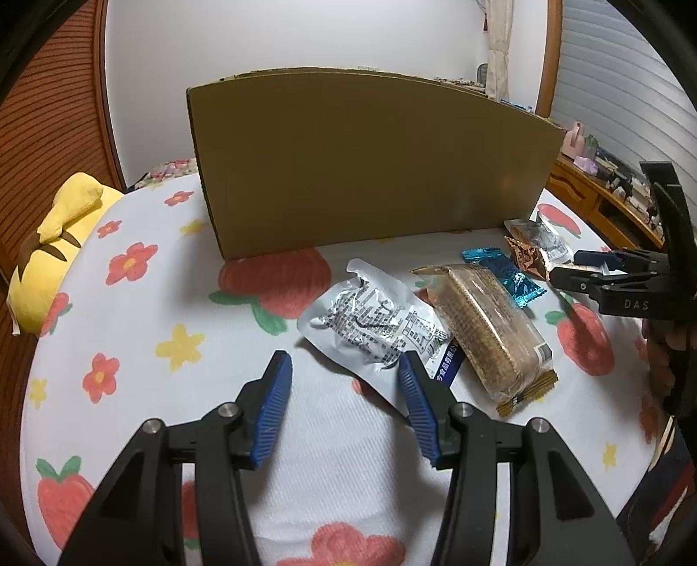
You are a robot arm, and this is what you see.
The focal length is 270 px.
[request] Estimate the camera's range to the spot at pixel 345,127. Reply in plain English.
[reply] The spot at pixel 345,127 sits about 133mm away.
[request] Estimate the camera's range to the spot at pixel 376,243. Reply in plain English.
[reply] The spot at pixel 376,243 sits about 204mm away.
[request] Estimate the camera's range to the spot at pixel 234,81. Reply in plain English.
[reply] The spot at pixel 234,81 sits about 97mm away.
[request] Estimate the camera's range to the spot at pixel 258,95. Reply in plain English.
[reply] The spot at pixel 258,95 sits about 106mm away.
[request] Estimate the camera's range to the spot at pixel 484,352. Reply in plain English.
[reply] The spot at pixel 484,352 sits about 119mm away.
[request] Estimate the camera's range to the spot at pixel 252,468. Reply in plain English.
[reply] The spot at pixel 252,468 sits about 60mm away.
[request] Depth estimate for the spot at pixel 115,246, please. Reply in plain English.
[reply] About 188mm from the camera.
